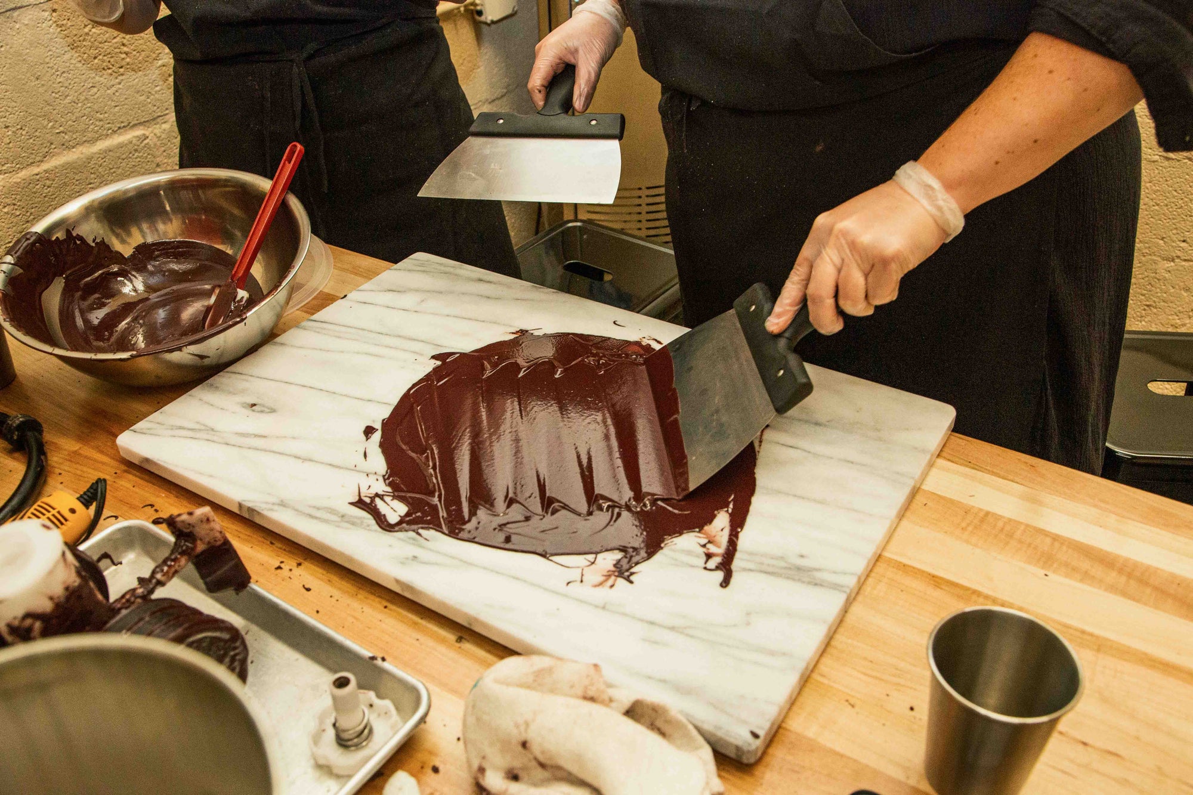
Identify whichever of the stainless steel cup and the pastry scraper with black handle seen at 728,386 lies farther from the camera.
Answer:
The pastry scraper with black handle lies farther out.
Give an estimate of the distance between the red spatula seen at 253,239 and the clear plastic glove seen at 856,258.
Answer:
roughly 57.5 cm
Let me know whether the point at 822,305 is farther from the camera than 200 cm.
Answer:
no
Between the stainless steel cup seen at 994,698 and the pastry scraper with black handle seen at 728,386, how far is it?
Answer:
roughly 35.1 cm
From the camera's viewpoint, is the red spatula closer in than the clear plastic glove seen at 856,258?
Answer:
no
How far does the camera sit from the point at 508,447?
Answer:
The camera is 101.6 cm from the point at 508,447.
Need the camera-distance difference: the point at 333,107 minus the point at 79,652.
Answer:
Around 76.6 cm, I think.
